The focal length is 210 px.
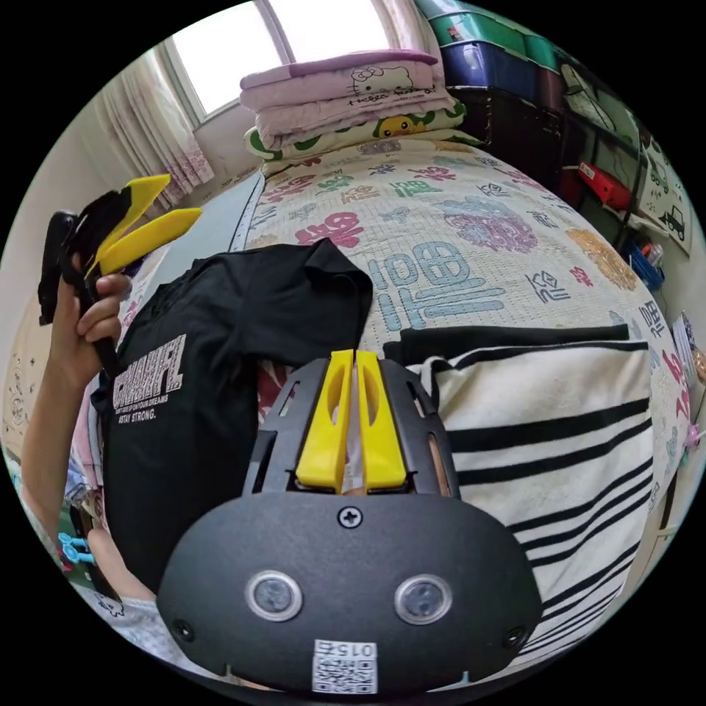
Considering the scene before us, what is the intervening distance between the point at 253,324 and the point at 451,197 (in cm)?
49.9

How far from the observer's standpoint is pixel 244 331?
0.977 ft

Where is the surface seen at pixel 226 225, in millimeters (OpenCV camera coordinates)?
(-425, -454, 543)

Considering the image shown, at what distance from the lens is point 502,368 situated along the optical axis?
0.119 metres

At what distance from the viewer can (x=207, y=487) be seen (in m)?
0.202

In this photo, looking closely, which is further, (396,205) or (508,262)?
(396,205)

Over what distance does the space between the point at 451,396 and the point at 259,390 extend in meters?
0.239

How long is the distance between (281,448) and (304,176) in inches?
36.69

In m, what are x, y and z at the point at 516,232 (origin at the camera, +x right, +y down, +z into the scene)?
(0.326, -0.252, 0.287)

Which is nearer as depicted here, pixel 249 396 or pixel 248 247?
pixel 249 396

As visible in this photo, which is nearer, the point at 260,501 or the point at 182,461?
the point at 260,501

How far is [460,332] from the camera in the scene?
0.157 meters

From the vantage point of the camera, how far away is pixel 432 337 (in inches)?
6.47

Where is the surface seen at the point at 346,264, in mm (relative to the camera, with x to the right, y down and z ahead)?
(-9, -146, 301)

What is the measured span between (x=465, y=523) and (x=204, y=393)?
0.344 metres

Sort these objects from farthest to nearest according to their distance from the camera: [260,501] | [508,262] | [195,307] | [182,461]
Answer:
[195,307]
[508,262]
[182,461]
[260,501]

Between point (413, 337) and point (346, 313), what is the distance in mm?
131

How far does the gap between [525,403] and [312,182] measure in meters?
0.810

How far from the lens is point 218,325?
0.318 m

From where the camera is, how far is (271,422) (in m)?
0.076

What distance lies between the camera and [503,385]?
114mm

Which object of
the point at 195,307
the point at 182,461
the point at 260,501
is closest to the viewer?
the point at 260,501

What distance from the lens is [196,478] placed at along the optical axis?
0.207 m
